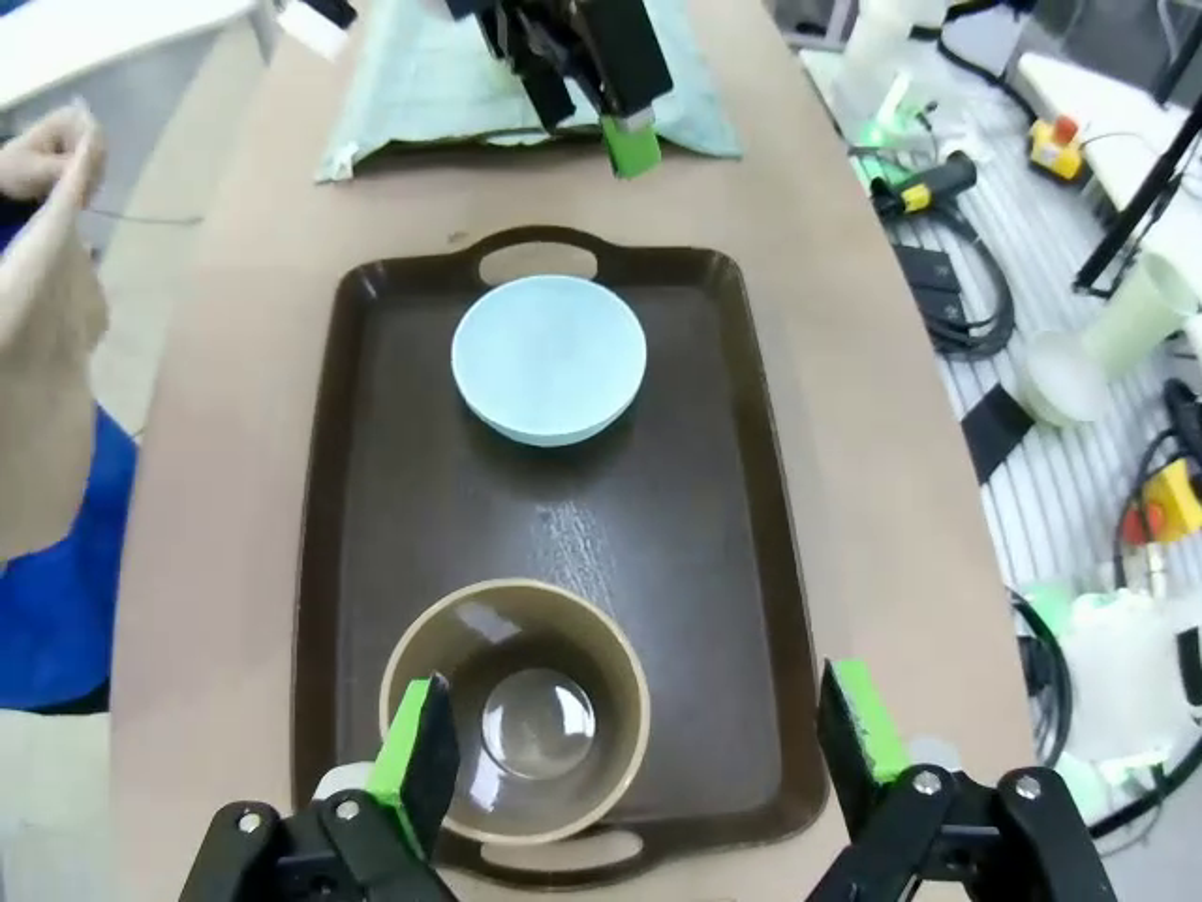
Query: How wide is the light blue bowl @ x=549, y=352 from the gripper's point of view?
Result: 11.1 cm.
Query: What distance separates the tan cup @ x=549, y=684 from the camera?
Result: 35.6 cm.
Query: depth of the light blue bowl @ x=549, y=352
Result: 38.9 cm.
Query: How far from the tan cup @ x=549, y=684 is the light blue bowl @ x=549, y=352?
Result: 18.7 cm.
